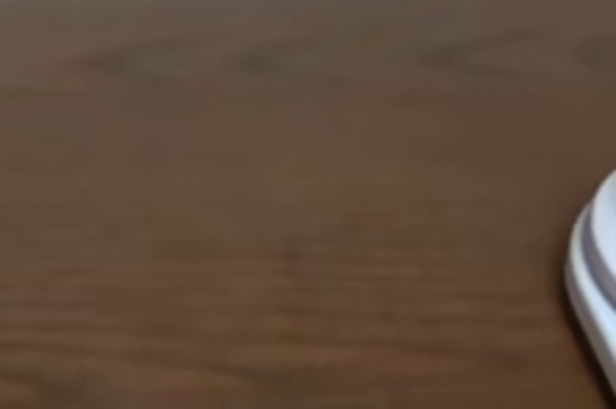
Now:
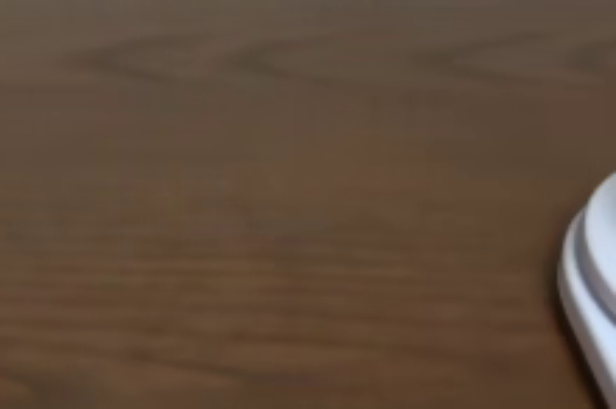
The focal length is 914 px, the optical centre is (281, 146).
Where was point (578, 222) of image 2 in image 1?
[585, 217]
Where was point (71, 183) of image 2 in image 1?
[77, 187]
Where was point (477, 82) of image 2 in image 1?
[481, 79]
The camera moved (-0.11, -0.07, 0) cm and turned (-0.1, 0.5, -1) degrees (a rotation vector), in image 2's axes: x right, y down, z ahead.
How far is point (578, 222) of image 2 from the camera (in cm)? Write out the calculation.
In image 1: (585, 217)
Lens distortion: small
Without the rotation = (585, 217) rotated by (0.1, -0.5, 1) degrees = (575, 220)
Disparity in x = 575 - 578 = -3 px, too small to triangulate
Depth by eye: about 36.1 cm
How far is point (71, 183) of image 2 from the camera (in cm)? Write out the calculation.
In image 1: (77, 187)
Lens distortion: small
Without the rotation = (77, 187) rotated by (0.1, -0.5, 1) degrees = (68, 182)
Disparity in x = 68 - 71 = -3 px, too small to triangulate
Depth by eye: about 41.8 cm
